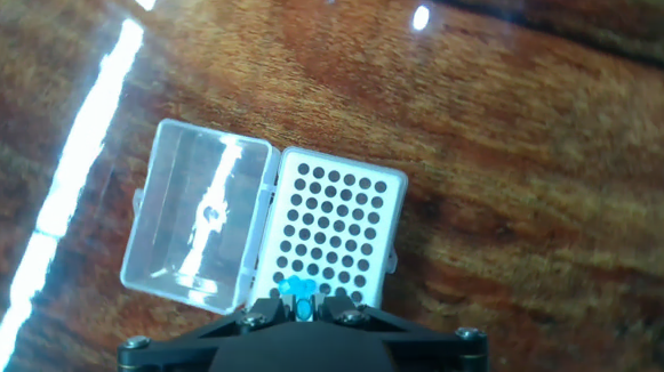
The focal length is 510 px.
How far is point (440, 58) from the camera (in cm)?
40.0
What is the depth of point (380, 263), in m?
0.336
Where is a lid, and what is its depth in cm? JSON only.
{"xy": [190, 258], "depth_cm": 39.9}
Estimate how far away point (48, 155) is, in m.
0.412
